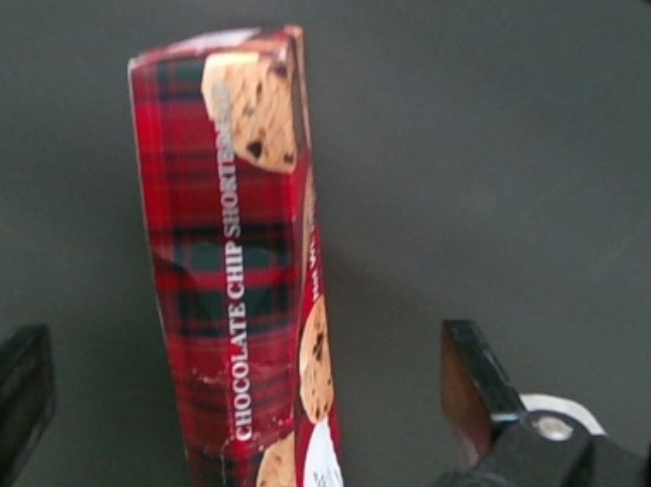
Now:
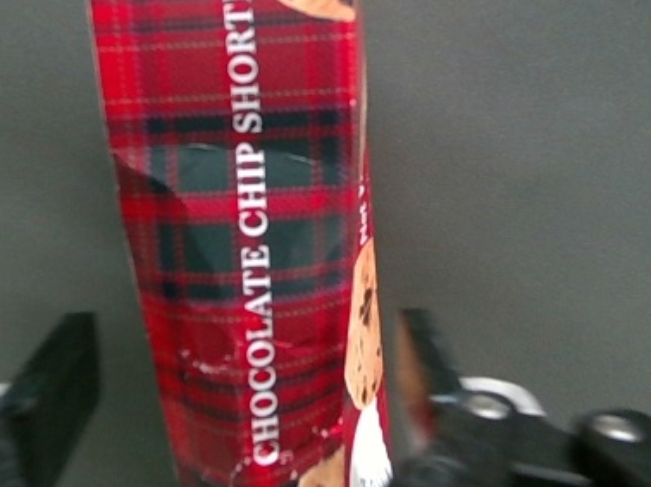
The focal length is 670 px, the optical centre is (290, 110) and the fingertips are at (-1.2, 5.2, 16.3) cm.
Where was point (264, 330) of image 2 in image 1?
[242, 355]
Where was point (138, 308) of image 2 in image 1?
[165, 343]
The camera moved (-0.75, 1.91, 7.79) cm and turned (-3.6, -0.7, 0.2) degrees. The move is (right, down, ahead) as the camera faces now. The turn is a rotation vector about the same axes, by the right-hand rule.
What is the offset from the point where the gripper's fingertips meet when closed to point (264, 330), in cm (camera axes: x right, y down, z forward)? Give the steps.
In image 1: (242, 355)
Lens distortion: small, but the shift is too small to rely on once the turn is undone
Estimated depth ~ 12.0 cm
Right of the camera = (x - centre x) * depth / focal length = (264 - 290) * 12.0 / 670 = -0.5 cm
Down from the camera = (y - centre y) * depth / focal length = (330 - 110) * 12.0 / 670 = 3.9 cm
From the fingertips = (right, down, depth) - fingertips = (-0.5, 3.9, 12.0) - (-1.2, 5.2, 16.3) = (0.7, -1.3, -4.3) cm
Between the fingers? no
